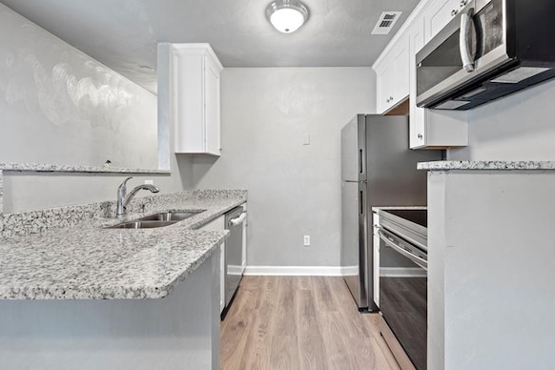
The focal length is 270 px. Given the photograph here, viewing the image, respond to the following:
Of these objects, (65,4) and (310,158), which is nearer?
(65,4)

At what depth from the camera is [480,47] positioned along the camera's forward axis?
3.74 ft

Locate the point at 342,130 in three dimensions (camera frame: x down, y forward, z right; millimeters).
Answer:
(-565, 2791, 674)

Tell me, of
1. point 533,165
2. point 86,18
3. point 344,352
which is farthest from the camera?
point 86,18

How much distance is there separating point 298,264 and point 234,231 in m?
1.07

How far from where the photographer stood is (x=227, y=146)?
3.16 m

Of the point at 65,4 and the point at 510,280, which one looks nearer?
the point at 510,280

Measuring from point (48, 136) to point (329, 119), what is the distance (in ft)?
8.78

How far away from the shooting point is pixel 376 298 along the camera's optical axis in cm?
214

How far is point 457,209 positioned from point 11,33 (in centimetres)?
316

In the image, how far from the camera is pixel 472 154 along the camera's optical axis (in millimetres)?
1828

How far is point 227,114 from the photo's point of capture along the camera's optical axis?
3147 mm

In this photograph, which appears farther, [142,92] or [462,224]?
[142,92]

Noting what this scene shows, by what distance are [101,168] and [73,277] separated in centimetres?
135

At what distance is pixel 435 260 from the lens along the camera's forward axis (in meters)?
1.09

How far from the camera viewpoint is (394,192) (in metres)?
2.19

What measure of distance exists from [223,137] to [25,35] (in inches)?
70.3

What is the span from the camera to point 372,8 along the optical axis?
1.96 metres

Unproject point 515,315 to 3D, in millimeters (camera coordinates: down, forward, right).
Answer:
(488, 1006, 894)

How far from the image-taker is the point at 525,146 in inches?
55.1

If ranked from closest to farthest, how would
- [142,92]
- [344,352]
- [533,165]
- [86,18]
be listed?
[533,165], [344,352], [86,18], [142,92]

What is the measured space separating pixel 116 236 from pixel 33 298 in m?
0.53

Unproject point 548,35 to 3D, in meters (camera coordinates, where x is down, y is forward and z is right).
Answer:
(-0.57, 1.00, 1.03)
